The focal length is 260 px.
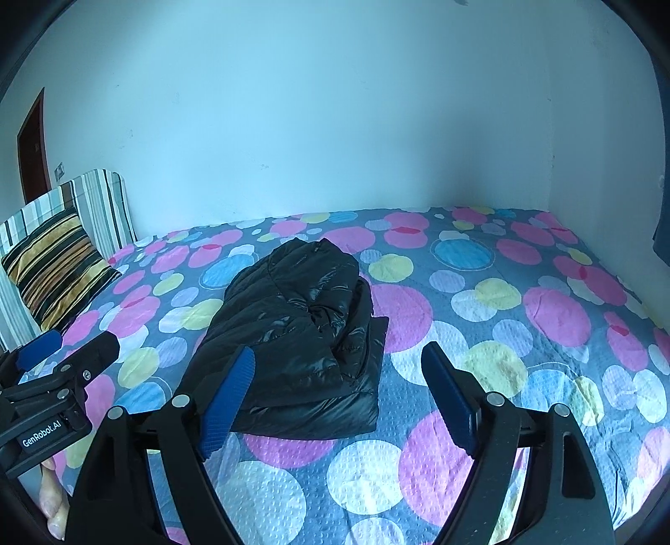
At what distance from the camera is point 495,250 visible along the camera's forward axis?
56.5cm

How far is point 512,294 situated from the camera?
0.420 m

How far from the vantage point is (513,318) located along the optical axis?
370 millimetres

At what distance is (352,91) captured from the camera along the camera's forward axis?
65.4cm

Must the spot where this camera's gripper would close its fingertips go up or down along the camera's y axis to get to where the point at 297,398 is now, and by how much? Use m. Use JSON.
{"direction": "down", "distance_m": 0.065}

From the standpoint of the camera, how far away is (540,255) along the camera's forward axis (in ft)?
1.726

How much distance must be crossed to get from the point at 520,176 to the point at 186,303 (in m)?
1.136

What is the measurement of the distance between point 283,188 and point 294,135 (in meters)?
0.195

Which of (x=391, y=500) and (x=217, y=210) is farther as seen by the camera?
(x=217, y=210)

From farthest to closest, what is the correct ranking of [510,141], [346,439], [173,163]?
[173,163] > [510,141] > [346,439]

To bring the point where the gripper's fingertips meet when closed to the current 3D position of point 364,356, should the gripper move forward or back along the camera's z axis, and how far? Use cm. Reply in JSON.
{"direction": "forward", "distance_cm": 14.4}

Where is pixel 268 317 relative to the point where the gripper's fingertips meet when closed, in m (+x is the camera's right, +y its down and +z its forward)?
(-0.075, 0.001, 0.130)

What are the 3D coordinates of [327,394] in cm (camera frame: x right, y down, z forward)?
(-1.0, 9.5, 20.3)

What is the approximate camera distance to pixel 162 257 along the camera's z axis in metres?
0.747

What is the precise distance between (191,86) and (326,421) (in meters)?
1.086

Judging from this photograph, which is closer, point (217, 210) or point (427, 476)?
point (427, 476)

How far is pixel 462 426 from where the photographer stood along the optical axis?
6.9 centimetres

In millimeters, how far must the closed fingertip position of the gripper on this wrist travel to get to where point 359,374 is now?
146

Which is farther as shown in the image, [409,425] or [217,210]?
[217,210]

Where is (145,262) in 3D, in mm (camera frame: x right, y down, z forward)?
(-708, -67, 745)

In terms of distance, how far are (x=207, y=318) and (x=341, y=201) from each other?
0.593 meters

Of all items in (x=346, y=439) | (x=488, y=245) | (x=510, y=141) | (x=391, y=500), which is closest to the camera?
(x=391, y=500)

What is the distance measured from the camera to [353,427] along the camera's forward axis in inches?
9.52

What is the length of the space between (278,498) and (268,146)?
0.910 meters

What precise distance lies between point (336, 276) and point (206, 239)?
2.256 ft

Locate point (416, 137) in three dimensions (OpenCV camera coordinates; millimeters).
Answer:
(247, -466, 719)

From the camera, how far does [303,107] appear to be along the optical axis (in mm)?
691
